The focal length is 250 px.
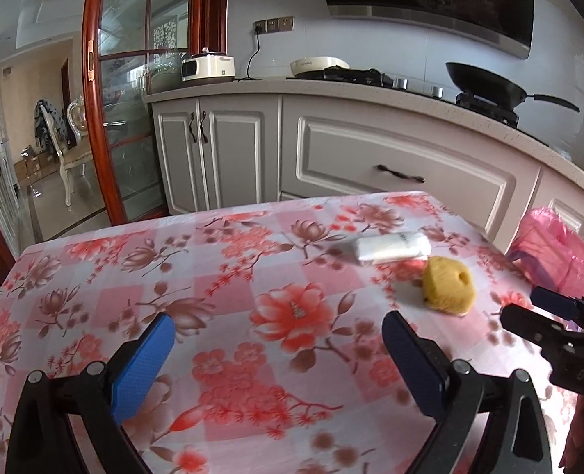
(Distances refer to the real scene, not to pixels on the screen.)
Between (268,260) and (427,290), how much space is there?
0.174 meters

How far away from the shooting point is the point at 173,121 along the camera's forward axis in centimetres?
95.1

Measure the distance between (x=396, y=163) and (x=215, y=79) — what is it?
0.991 meters

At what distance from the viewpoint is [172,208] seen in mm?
1300

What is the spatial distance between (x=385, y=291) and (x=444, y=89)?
3.495ft

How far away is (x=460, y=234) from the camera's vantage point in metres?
0.355

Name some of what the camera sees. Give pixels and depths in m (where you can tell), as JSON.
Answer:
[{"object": "pink bag", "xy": [558, 257]}, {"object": "cooker", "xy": [208, 68], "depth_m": 0.994}, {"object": "sponge", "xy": [448, 288], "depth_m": 0.211}, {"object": "black pan", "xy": [489, 85]}]

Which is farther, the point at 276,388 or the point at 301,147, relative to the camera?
the point at 301,147

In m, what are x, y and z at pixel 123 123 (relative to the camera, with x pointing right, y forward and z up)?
(-0.901, 1.043, 0.629)

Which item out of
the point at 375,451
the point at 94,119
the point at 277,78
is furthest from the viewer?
the point at 277,78

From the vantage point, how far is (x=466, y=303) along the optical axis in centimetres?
19.9

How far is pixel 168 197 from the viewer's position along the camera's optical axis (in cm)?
126.8

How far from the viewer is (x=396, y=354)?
0.096 metres

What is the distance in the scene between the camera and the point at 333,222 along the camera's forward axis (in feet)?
1.167

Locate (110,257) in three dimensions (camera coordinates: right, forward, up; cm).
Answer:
(-23.4, 26.6, -2.6)

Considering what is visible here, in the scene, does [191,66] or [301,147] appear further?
[191,66]

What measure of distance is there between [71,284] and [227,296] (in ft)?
0.684

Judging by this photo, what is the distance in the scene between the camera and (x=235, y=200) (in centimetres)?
99.2
